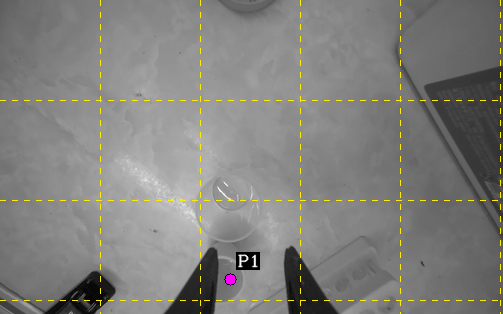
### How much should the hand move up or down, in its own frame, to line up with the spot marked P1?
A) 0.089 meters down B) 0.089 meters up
A

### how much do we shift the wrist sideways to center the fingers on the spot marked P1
0.018 meters to the left.

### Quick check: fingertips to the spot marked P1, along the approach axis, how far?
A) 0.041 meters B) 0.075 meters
A

